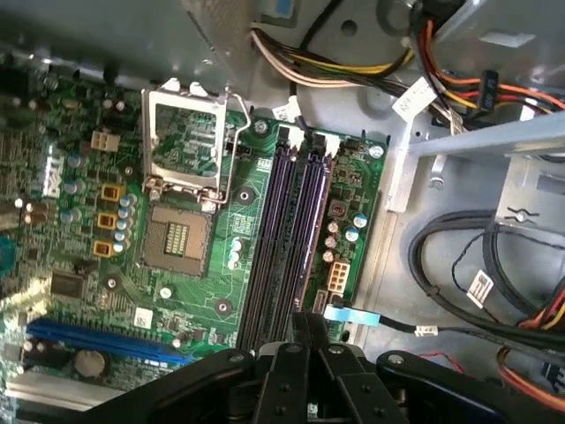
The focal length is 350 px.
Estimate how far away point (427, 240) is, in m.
0.23
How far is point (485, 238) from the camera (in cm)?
20.8
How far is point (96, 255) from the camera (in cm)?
22.6
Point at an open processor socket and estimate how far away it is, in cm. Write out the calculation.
Pixel: (181, 233)
Opposite edges: (145, 233), (208, 246)
Apparent size = sqrt((208 - 145)^2 + (246 - 233)^2) = 64 px
Actual size: about 4.0 cm
Depth = focal length * actual size / apparent size = 350 * 4.0 / 64 = 21.9 cm
